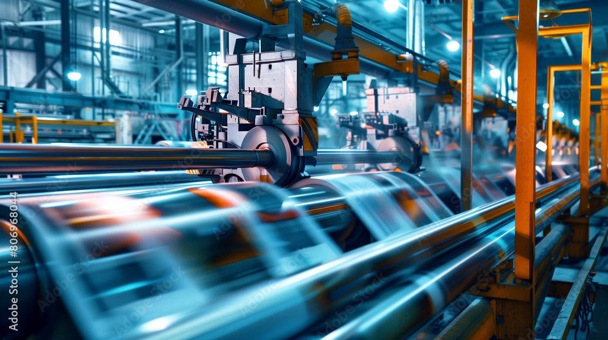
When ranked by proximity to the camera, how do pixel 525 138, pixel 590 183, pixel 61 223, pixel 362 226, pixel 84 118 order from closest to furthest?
pixel 61 223
pixel 525 138
pixel 362 226
pixel 590 183
pixel 84 118

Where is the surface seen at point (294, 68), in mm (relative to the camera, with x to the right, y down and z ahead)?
(-50, -540, 2400)

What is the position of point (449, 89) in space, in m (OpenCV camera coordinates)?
(1.47, -0.81, 4.57)

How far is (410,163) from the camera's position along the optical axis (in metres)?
3.82

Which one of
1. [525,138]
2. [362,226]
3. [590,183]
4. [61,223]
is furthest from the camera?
[590,183]

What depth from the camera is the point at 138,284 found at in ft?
3.88

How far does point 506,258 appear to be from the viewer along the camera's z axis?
1.53m

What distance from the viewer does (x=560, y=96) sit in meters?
17.4

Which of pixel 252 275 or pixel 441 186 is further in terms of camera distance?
pixel 441 186

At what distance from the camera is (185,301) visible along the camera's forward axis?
3.99ft

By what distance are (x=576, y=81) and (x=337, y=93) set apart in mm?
8766

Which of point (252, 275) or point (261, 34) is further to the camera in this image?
point (261, 34)

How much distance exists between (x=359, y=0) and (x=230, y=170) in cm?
852

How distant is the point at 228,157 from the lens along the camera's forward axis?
83.0 inches

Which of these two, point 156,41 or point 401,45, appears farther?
point 156,41

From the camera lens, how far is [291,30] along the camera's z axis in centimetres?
247

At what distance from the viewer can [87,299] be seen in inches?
41.1

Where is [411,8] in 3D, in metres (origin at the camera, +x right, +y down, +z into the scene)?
(1.34, -2.03, 5.66)

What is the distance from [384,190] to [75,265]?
182 cm

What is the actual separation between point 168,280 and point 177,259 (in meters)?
0.08

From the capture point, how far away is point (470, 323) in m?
1.34

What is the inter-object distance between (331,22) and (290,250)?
1.81 metres

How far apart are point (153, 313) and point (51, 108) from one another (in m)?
10.6
